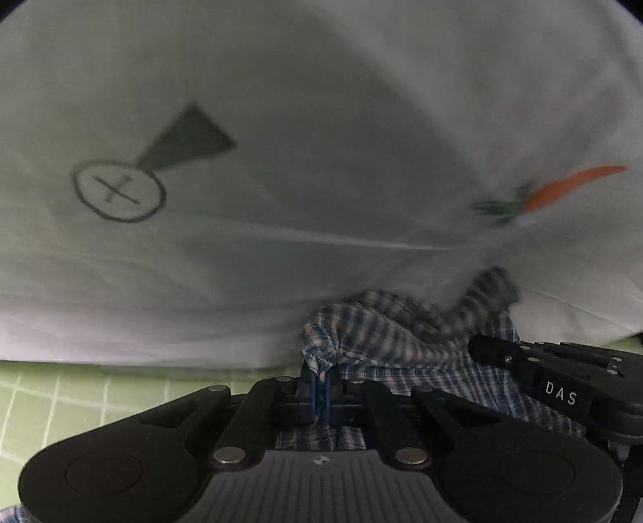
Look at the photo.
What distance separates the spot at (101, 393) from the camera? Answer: ~12.4 cm
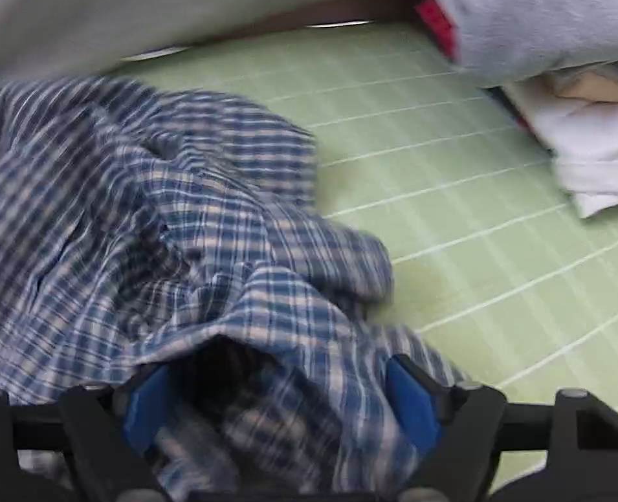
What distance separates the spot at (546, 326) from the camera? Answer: ~24.9 cm
